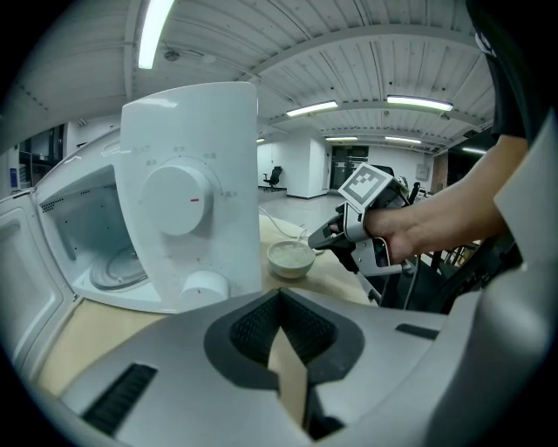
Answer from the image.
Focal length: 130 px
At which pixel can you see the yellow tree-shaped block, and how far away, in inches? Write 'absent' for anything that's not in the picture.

absent

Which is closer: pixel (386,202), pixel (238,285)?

pixel (238,285)

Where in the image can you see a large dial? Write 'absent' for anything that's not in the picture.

(179,200)

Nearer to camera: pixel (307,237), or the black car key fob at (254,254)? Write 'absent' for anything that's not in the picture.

absent

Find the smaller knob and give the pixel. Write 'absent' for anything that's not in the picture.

(202,285)

